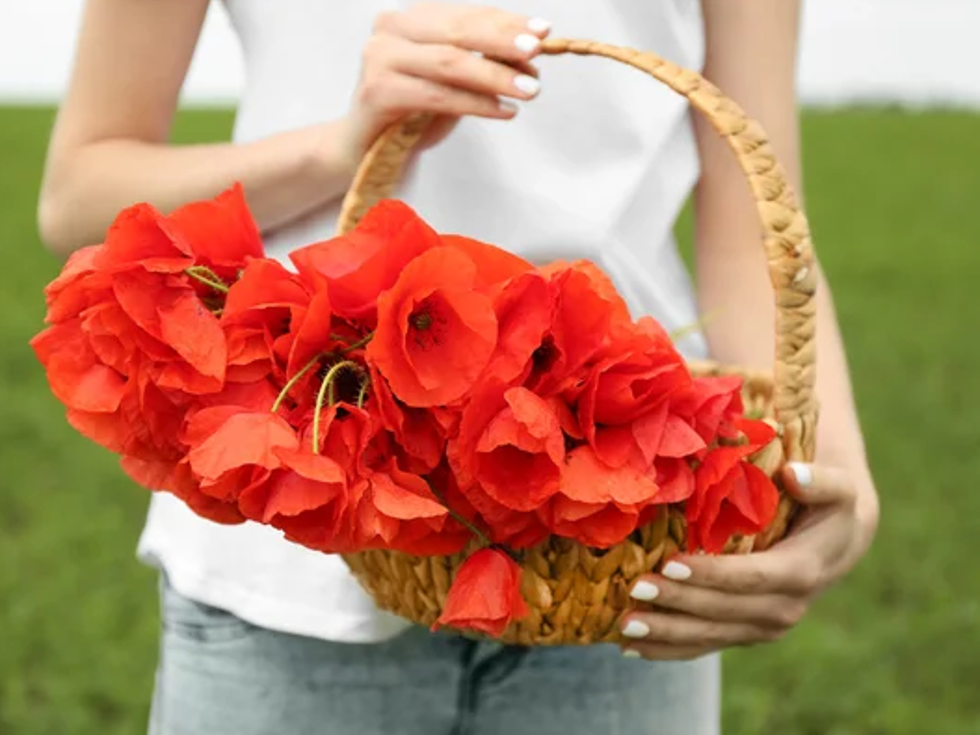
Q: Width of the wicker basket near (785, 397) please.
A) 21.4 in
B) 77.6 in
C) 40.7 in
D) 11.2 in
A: D) 11.2 in
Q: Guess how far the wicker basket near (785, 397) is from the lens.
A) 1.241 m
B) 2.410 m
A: A) 1.241 m
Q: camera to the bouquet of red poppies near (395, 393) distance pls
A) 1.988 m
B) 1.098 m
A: B) 1.098 m
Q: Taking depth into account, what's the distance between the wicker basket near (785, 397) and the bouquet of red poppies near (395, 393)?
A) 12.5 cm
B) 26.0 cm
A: B) 26.0 cm
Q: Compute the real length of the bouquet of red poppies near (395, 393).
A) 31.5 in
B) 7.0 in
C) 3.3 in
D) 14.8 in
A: D) 14.8 in
